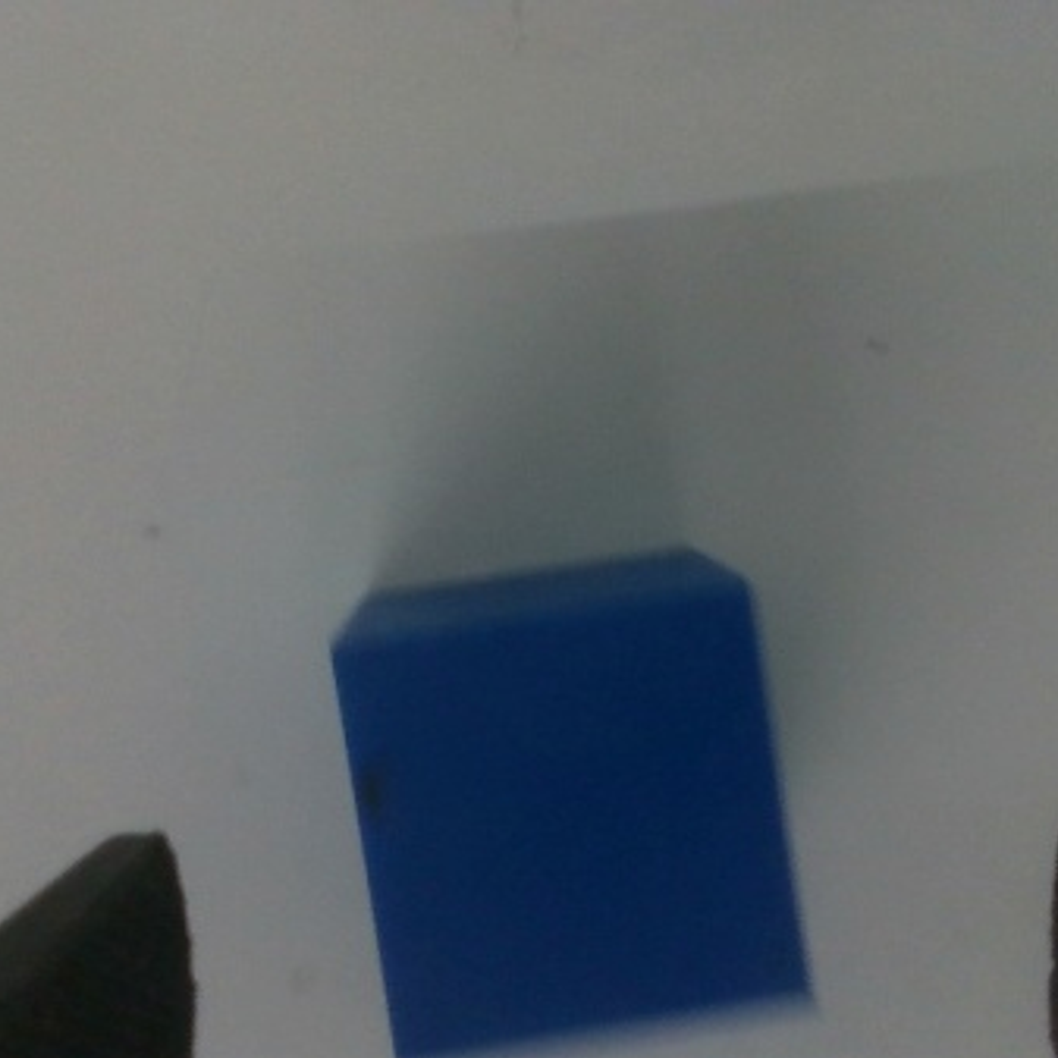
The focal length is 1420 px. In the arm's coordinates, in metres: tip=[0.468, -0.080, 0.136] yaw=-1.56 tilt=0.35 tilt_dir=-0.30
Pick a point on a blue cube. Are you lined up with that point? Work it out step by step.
Blue cube: at (557, 707)
Going straight down, the gripper lands at: (574, 809)
Offset right in the picture ~ -0.002 m
Offset up in the picture ~ 0.012 m
Picture right, in the arm's axes = (cos(yaw), sin(yaw)) = (cos(-1.56), sin(-1.56)) = (0.011, -1.000)
Picture up, in the arm's axes = (-sin(yaw), cos(yaw)) = (1.000, 0.011)
Move = offset right * picture right + offset up * picture up = -0.002 * (0.011, -1.000) + 0.012 * (1.000, 0.011) = (0.012, 0.002) m
Goal = tip + move = (0.468, -0.080) + (0.012, 0.002) = (0.480, -0.078) m
Distance to move = sqrt(0.012**2 + 0.002**2) = 0.012 m
Lined up (within 0.02 m)? 0.012 < 0.02, so yes
